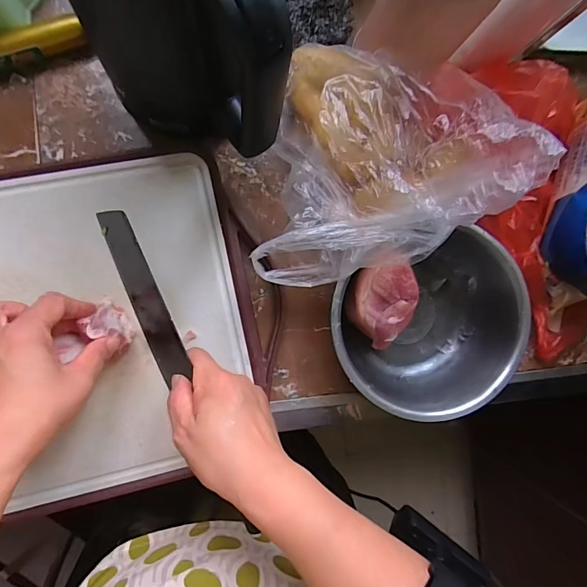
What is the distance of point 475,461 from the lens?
1308 millimetres

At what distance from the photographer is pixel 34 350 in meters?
0.265

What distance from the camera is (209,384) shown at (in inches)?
11.46

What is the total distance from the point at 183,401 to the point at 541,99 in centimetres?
37.2

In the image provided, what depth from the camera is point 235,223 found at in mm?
390

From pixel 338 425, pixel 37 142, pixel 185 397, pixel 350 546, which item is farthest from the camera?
pixel 338 425

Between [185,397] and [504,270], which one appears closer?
[185,397]

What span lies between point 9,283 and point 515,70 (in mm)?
491

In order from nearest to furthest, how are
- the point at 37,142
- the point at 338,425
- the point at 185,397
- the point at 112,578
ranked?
the point at 185,397, the point at 112,578, the point at 37,142, the point at 338,425

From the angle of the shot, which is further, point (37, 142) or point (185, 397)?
point (37, 142)

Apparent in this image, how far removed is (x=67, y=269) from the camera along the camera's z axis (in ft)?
1.187

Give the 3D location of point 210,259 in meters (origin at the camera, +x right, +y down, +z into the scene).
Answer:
(-0.078, -0.032, 0.384)

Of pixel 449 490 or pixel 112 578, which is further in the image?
pixel 449 490

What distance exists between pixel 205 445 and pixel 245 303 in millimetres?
148

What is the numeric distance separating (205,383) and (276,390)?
12.5 centimetres

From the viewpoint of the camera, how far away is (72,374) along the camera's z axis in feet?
0.920

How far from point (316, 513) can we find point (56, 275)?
291 millimetres

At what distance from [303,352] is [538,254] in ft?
0.863

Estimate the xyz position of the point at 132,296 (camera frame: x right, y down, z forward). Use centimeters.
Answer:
(-14.5, 0.2, 36.8)

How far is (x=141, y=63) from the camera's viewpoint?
29.9cm

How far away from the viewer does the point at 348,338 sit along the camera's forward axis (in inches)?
16.14

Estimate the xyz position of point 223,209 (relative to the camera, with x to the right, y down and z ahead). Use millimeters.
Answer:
(-65, -79, 383)

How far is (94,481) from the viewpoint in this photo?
363 mm
